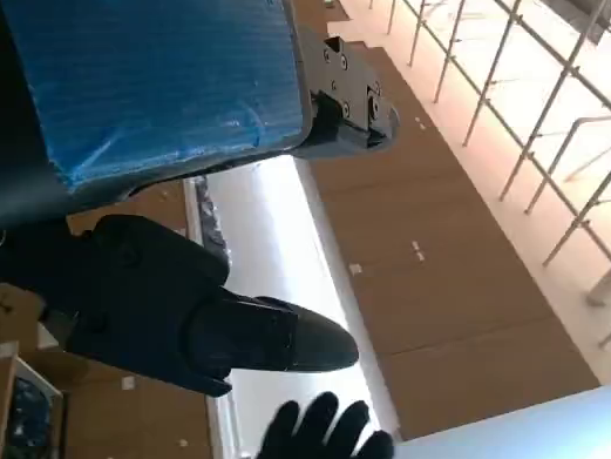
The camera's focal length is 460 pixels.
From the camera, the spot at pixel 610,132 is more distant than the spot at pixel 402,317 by 0.81 m.
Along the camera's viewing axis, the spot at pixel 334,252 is 2.11 m out.
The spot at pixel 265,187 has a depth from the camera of 2.69 m.
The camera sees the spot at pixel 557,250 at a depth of 2.47 m.
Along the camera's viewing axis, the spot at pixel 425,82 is 3.48 m out.
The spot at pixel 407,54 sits 3.75 m from the camera.
